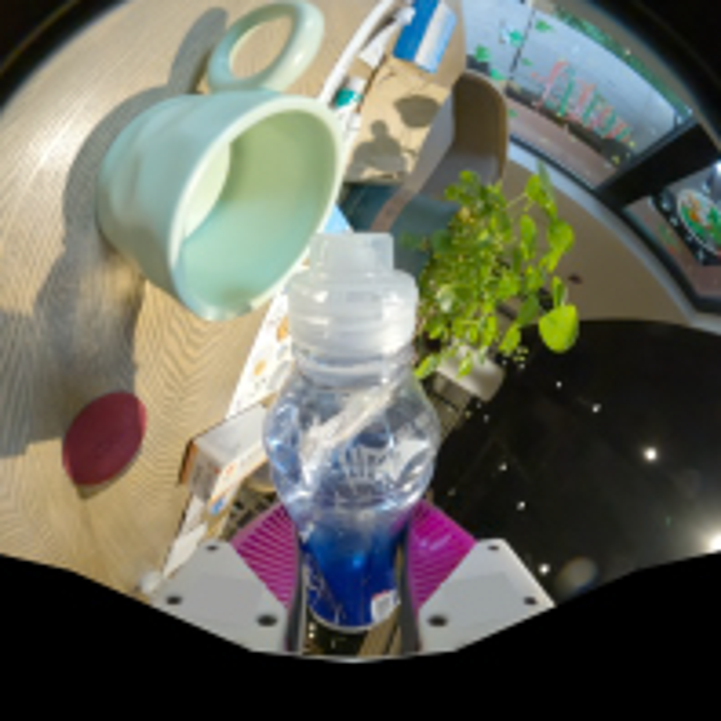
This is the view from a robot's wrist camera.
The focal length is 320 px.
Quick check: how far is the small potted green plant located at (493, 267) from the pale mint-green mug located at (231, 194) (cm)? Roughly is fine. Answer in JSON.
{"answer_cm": 27}
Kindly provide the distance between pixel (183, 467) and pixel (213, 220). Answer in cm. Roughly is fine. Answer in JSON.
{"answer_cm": 30}
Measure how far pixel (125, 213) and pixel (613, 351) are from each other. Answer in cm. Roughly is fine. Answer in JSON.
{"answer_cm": 342}
